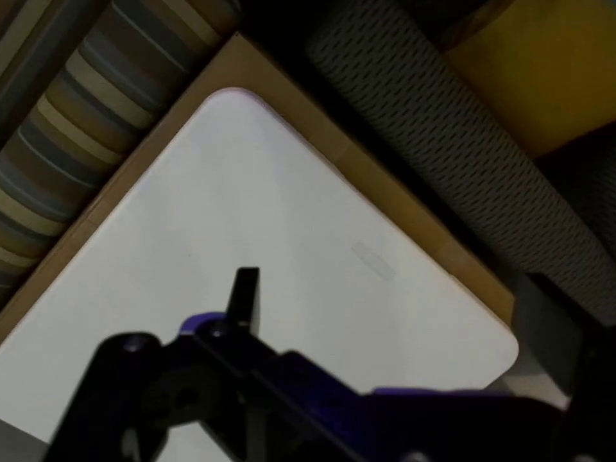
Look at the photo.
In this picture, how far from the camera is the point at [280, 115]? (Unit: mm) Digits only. 591
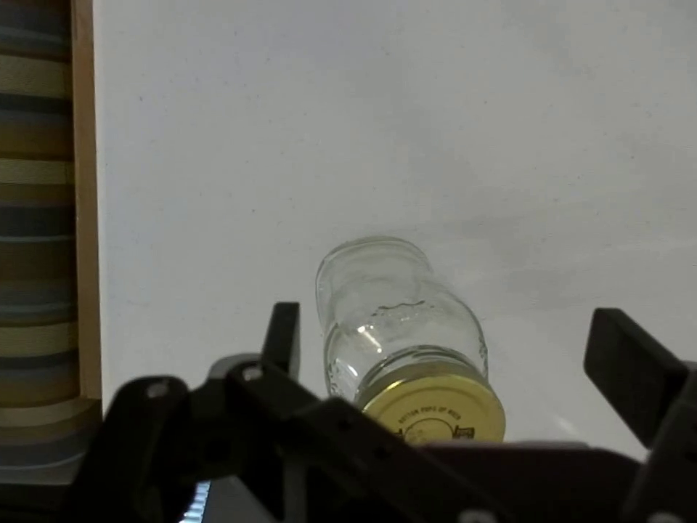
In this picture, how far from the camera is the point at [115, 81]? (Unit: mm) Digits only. 332
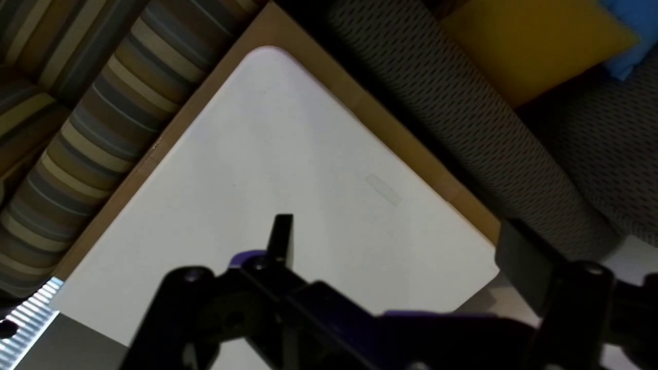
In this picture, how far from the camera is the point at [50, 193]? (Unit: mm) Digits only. 633
